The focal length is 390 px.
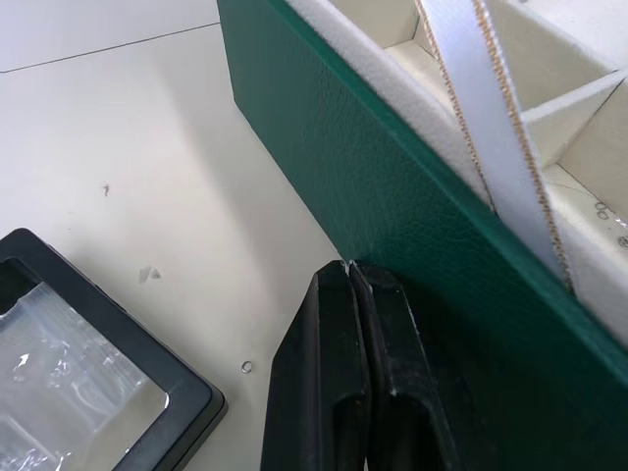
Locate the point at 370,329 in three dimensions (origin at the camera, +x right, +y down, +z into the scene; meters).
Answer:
(0.010, 0.016, 0.066)

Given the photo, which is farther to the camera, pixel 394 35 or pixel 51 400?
pixel 394 35

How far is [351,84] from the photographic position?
0.252 ft

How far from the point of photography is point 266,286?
11.5cm

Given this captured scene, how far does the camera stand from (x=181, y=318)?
109 millimetres

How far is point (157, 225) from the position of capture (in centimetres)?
12.4

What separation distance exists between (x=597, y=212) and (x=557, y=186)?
16mm

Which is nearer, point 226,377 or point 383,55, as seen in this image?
point 383,55

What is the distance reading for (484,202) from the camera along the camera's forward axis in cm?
6.2

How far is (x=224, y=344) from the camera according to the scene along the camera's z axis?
0.349 ft

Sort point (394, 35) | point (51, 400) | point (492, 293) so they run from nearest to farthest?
point (492, 293) → point (51, 400) → point (394, 35)

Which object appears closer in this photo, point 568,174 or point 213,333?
point 213,333

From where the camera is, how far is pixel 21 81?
15.7 centimetres

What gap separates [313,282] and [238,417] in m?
0.046

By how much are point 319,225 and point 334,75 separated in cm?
5.6

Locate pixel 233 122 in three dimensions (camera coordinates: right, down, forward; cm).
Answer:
(-3.2, -4.4, 15.1)

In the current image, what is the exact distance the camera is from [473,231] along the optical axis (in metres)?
0.062

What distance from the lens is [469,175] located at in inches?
2.47

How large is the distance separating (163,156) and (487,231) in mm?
115

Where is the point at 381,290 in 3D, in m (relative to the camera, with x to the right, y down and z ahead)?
(0.013, 0.011, 0.073)

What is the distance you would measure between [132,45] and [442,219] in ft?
0.548

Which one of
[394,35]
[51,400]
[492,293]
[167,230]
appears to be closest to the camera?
[492,293]

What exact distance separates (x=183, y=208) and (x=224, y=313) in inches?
1.55
